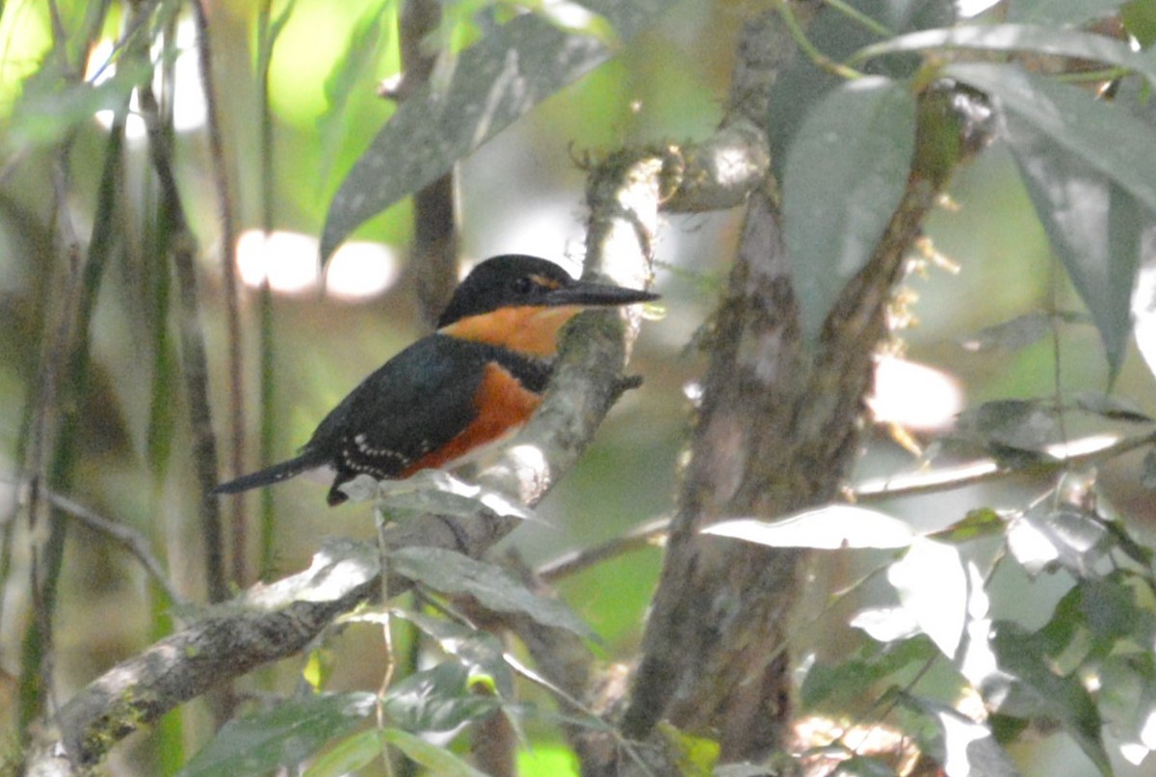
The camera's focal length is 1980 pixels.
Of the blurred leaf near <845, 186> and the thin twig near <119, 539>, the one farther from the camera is the thin twig.
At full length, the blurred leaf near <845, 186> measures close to 2 inches.
